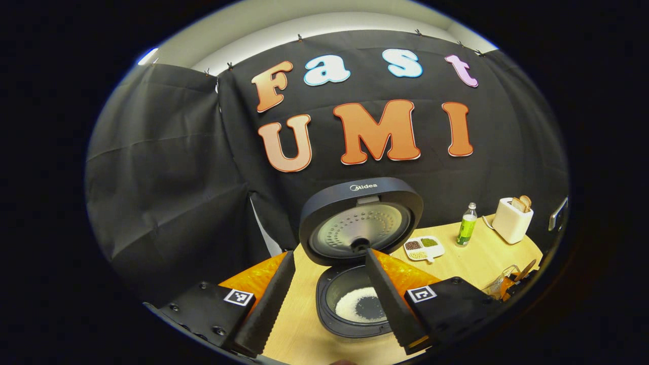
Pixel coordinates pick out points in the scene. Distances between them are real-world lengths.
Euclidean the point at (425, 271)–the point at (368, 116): 29.3 in
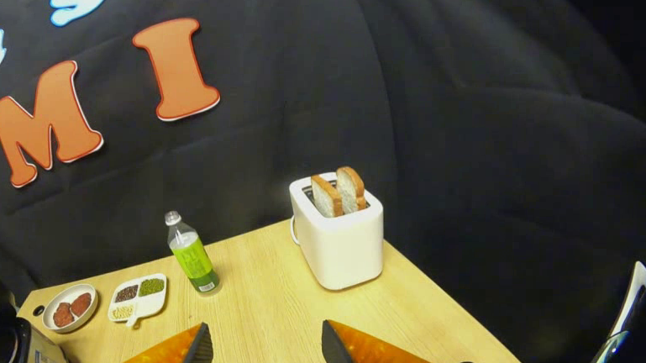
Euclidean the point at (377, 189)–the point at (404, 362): 31.2 in
